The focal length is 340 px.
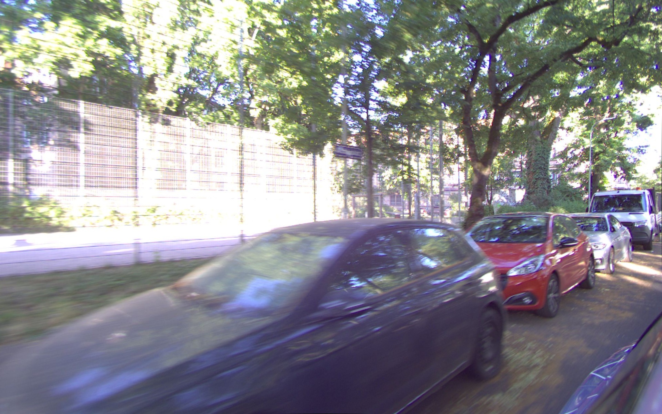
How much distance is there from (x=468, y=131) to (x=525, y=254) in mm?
8869

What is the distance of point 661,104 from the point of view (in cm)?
2524

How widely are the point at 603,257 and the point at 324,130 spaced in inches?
286

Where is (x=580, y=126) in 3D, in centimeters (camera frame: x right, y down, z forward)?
(2348, -682, 3159)

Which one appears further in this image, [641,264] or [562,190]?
[562,190]

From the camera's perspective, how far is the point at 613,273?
7896 millimetres

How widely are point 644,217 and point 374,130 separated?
11211 mm

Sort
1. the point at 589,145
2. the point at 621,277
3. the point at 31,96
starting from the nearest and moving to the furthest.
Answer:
the point at 31,96 → the point at 621,277 → the point at 589,145

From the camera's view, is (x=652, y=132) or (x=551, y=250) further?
(x=652, y=132)

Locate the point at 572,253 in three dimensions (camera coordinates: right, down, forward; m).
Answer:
(4.00, 0.79, 5.56)

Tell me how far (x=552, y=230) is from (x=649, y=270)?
198 inches

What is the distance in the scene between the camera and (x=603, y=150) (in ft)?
95.9

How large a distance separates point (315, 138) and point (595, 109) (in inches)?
1423

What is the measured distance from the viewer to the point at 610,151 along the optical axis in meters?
27.1

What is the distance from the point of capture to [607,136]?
29078mm

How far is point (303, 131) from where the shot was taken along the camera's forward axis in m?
9.81

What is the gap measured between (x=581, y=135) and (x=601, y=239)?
26.8 m

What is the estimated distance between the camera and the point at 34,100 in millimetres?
6546

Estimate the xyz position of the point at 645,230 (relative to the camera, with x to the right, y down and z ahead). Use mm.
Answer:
(11515, 939, 12348)

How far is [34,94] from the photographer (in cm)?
653

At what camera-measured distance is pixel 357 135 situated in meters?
8.21

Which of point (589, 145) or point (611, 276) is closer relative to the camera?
point (611, 276)

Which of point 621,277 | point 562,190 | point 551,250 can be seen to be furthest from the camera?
point 562,190
